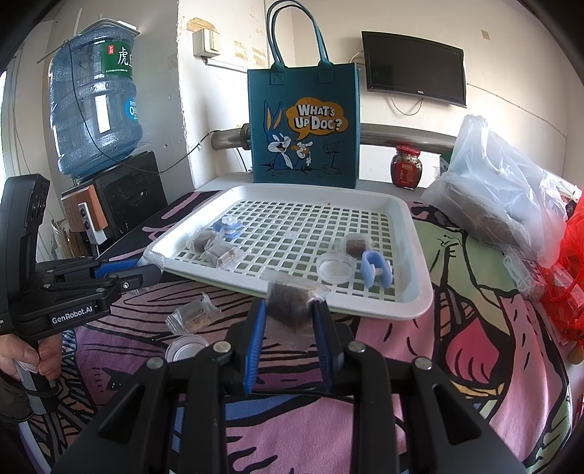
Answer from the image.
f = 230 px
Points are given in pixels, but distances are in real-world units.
The straight-line distance between pixel (139, 146) and pixel (353, 361) is 74 centimeters.
Seen from the camera, pixel (110, 232) lies at a depth of 39 centimeters.
Of pixel (139, 146) and pixel (179, 290), the one nearer the lens is pixel (179, 290).
The depth of pixel (201, 317) is 18 centimeters.
In terms of distance to the camera, between pixel (353, 361) and pixel (427, 94) the larger belongs to pixel (427, 94).
